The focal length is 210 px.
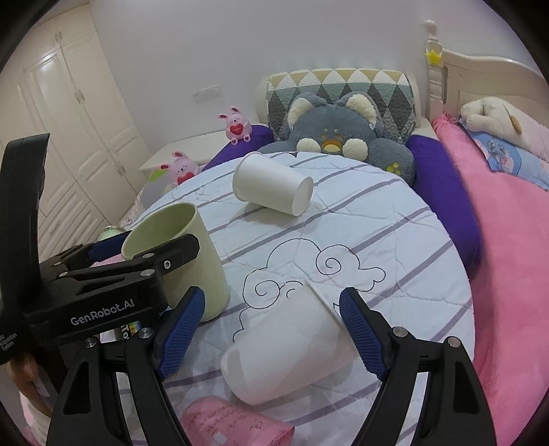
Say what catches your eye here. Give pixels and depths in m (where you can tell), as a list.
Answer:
- pink packet (237, 425)
- green cup (201, 267): 0.157 m
- white paper cup (285, 347): 0.115 m

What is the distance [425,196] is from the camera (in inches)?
17.77

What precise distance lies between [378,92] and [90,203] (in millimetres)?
2066

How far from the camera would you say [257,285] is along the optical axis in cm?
21.6

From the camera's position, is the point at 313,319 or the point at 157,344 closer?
the point at 157,344

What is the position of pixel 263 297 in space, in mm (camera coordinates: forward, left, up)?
(206, 8, -63)

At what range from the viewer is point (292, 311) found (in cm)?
12.5

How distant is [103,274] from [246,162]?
0.211m

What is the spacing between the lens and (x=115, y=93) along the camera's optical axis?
1.165 metres

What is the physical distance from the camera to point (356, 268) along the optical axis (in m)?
0.199

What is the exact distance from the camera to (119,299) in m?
0.076

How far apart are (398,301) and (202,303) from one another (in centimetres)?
16.5

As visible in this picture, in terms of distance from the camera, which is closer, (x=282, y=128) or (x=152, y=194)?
(x=282, y=128)

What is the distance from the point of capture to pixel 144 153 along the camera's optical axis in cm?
166.3

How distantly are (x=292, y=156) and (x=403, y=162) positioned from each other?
1.459ft

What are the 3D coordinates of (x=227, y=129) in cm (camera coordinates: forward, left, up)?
(80.6, 18.5, 44.3)

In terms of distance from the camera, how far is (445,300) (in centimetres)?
14.4

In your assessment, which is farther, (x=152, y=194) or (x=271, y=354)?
(x=152, y=194)
